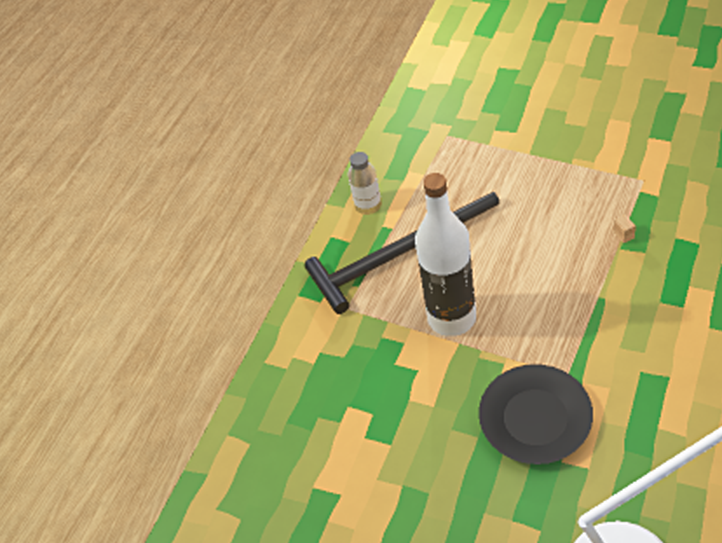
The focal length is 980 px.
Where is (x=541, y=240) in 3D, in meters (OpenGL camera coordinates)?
(0.293, 0.051, -1.581)

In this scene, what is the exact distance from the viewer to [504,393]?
140.4 centimetres

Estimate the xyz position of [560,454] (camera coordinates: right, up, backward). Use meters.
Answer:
(0.270, -0.248, -1.325)

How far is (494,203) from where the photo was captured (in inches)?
63.90

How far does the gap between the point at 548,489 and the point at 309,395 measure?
1.232 ft

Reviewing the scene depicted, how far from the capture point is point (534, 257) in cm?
156.1

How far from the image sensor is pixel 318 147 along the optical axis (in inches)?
106.24

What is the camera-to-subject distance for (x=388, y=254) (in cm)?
158.1

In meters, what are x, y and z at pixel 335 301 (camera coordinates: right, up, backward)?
(-0.039, -0.046, -1.533)

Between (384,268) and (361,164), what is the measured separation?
171 millimetres

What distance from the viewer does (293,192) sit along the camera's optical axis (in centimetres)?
260.3

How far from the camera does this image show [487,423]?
1373mm

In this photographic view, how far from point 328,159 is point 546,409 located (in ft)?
4.646

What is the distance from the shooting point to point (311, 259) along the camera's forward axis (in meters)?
1.592

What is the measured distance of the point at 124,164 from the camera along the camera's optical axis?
9.070ft
